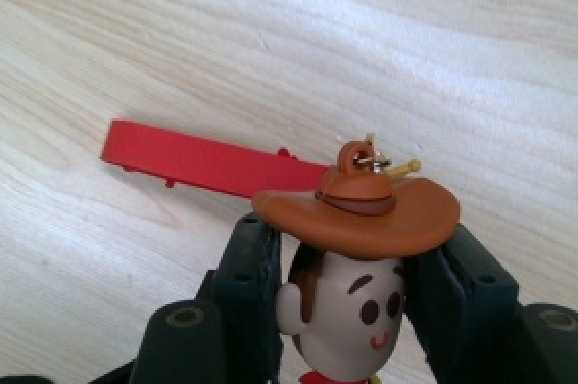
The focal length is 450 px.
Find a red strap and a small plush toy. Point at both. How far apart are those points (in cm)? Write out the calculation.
Red strap: pixel (227, 168), depth ≈ 16.8 cm
Small plush toy: pixel (374, 217), depth ≈ 8.8 cm
Offset in the image plane ≈ 4.8 cm
Depth offset = 16.8 - 8.8 = 8.0 cm
Straight-line distance = √(offset in the image plane² + depth offset²) = √(4.8² + 8.0²) = 9.3 cm
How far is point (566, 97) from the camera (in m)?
0.18
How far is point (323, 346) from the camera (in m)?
0.09
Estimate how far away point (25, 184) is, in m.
0.18
